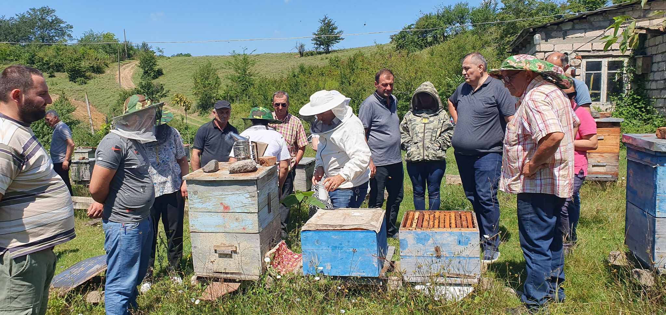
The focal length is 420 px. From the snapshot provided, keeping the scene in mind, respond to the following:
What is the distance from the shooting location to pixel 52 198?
2498 millimetres

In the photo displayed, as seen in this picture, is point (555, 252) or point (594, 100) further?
point (594, 100)

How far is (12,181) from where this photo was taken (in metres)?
2.31

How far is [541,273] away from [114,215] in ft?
10.3

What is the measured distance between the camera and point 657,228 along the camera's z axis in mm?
2828

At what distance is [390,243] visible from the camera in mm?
4848

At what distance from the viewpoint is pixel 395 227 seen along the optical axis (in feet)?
17.1

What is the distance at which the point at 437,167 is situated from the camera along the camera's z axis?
484cm

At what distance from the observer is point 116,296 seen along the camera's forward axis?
306 centimetres

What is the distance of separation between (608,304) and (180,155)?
391 cm

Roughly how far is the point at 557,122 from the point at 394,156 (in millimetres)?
2251

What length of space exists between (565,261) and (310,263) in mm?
2450

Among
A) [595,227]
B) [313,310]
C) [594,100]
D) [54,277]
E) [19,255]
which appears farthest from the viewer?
[594,100]

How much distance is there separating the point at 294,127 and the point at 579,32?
10755mm

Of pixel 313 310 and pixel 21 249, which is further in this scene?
pixel 313 310

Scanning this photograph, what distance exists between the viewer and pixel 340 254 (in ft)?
10.2

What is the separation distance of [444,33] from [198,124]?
29205 mm

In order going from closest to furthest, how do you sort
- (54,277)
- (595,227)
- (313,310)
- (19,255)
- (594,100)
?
(19,255), (313,310), (54,277), (595,227), (594,100)

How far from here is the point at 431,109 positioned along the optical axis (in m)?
5.04

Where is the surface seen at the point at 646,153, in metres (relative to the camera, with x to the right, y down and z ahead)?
(2.19, -0.03, 2.91)

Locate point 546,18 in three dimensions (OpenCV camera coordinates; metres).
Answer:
(14.70, -9.62, 28.77)

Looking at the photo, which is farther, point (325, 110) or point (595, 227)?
point (595, 227)

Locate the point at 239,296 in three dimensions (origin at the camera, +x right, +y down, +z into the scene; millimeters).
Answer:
(-752, 1117, 3354)
